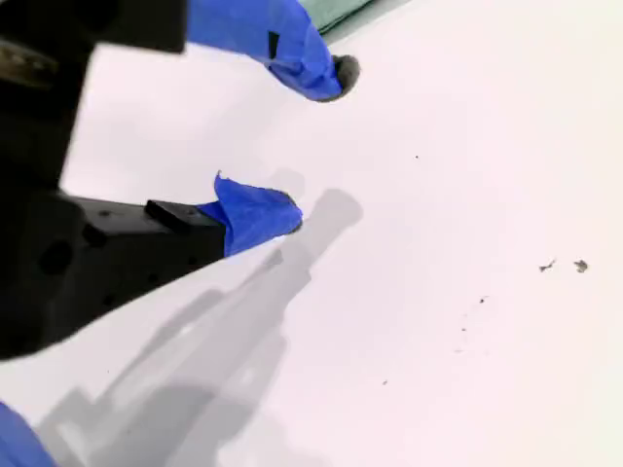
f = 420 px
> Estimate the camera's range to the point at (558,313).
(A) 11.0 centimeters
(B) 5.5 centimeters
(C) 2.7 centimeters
(A)
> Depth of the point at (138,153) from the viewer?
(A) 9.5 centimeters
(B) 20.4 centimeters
(B)
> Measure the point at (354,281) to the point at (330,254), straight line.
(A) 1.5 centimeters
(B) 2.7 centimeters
(A)
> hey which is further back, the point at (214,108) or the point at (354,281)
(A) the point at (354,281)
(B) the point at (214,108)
(B)
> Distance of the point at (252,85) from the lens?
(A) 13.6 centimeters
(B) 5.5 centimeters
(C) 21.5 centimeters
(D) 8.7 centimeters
(C)
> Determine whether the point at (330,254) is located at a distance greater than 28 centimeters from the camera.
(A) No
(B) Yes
(A)
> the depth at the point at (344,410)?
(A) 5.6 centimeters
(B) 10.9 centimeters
(B)
